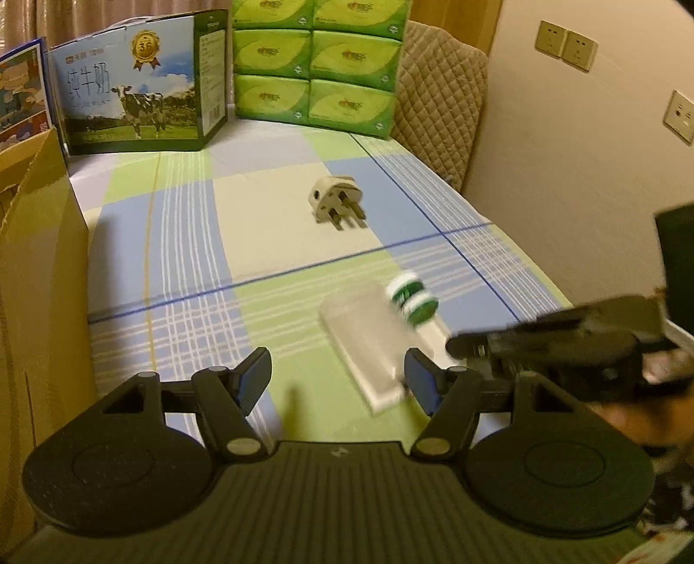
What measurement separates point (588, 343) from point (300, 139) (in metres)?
0.45

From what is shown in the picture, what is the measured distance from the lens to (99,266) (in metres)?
0.25

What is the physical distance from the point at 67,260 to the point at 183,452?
0.23m

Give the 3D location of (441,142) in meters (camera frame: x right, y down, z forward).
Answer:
(0.262, -0.340, 0.755)

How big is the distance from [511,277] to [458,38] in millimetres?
695

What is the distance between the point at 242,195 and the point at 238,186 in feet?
0.07

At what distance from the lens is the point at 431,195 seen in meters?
0.39

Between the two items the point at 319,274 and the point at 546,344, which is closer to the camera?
the point at 546,344

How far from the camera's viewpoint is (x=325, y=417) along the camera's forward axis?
195 millimetres

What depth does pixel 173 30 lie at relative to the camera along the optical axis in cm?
27.0

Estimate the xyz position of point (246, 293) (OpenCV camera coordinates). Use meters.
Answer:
(-0.075, 0.015, 0.255)

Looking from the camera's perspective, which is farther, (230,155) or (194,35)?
(230,155)

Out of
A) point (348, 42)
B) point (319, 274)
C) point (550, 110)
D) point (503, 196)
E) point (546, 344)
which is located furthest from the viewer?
point (503, 196)

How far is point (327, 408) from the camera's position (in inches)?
7.84

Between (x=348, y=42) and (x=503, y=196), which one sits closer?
(x=348, y=42)

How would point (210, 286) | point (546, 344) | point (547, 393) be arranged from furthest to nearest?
point (210, 286) > point (546, 344) > point (547, 393)

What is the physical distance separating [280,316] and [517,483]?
0.21 metres

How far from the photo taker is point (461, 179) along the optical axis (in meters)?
0.86

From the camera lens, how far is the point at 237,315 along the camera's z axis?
240 millimetres

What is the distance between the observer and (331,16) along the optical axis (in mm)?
351

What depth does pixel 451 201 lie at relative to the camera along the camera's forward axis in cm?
39.0

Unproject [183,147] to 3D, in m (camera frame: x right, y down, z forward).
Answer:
(-0.222, -0.181, 0.398)

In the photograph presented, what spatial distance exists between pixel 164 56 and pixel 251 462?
0.44 metres
